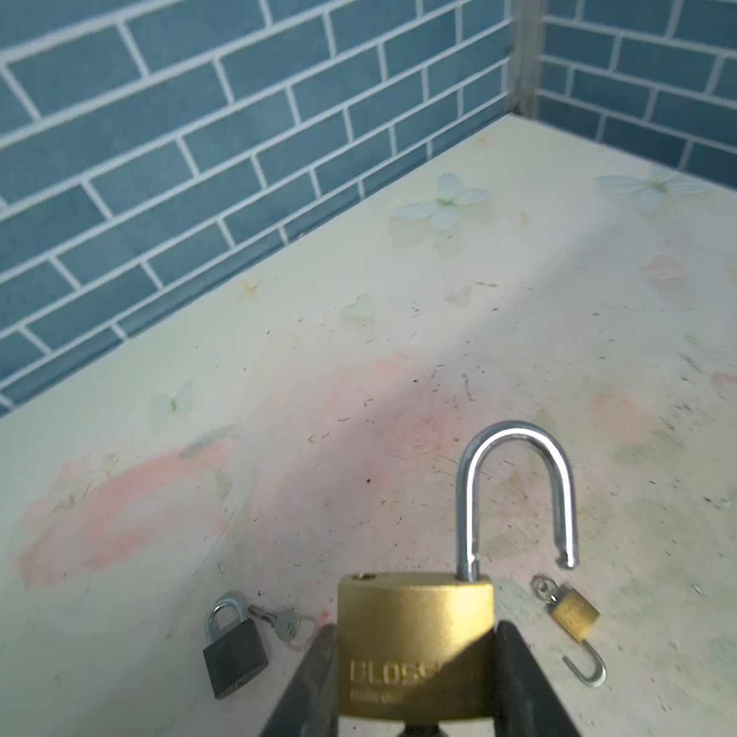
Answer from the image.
**Question:** If a photographer sorted just the brass padlock at (415, 623) and the black padlock at (235, 653) into near and far layers, would the brass padlock at (415, 623) go in the foreground or the background?
**Answer:** the foreground

**Question:** After rotating the image 360 degrees, is the black padlock at (235, 653) on the left or right of the brass padlock at (415, 623)?
**Answer:** left

